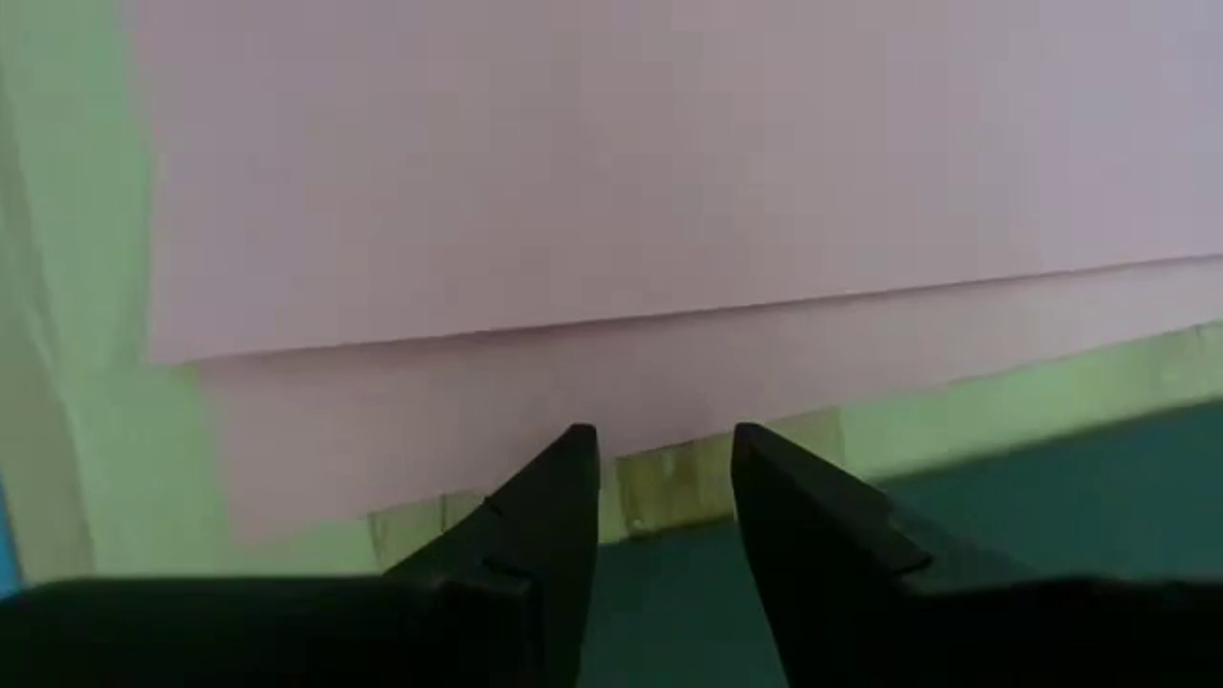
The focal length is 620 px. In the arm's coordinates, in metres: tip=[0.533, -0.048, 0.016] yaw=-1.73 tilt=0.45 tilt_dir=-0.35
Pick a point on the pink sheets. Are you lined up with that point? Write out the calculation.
Pink sheets: pixel (667, 172)
Where the gripper would land: (669, 455)
Offset right in the picture ≈ 0.000 m
Offset up in the picture ≈ 0.052 m
Picture right, in the arm's axes = (cos(yaw), sin(yaw)) = (cos(-1.73), sin(-1.73)) = (-0.159, -0.987)
Picture up, in the arm's axes = (-sin(yaw), cos(yaw)) = (0.987, -0.159)
Move = offset right × picture right + offset up × picture up = 0.000 × (-0.159, -0.987) + 0.052 × (0.987, -0.159) = (0.051, -0.008) m
New position = tip + move = (0.533, -0.048) + (0.051, -0.008) = (0.584, -0.056) m
Distance to move = √(0.051² + (-0.008)²) = 0.052 m
Lined up (within 0.02 m)? 0.052 ≥ 0.02, so no
